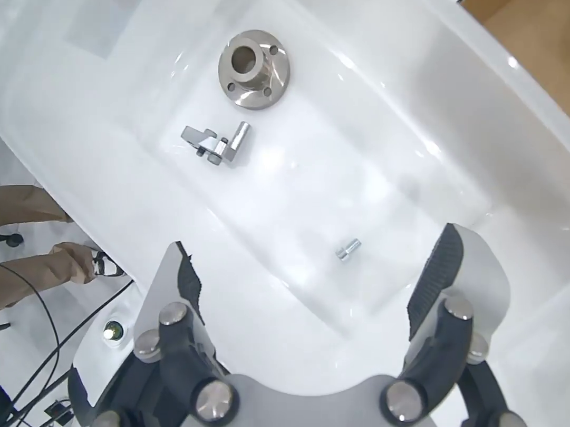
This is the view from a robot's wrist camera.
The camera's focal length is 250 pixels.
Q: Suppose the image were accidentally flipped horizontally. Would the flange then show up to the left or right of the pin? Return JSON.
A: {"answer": "right"}
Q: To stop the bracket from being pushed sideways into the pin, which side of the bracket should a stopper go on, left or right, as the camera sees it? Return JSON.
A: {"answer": "right"}
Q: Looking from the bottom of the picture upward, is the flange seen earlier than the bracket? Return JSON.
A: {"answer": "no"}
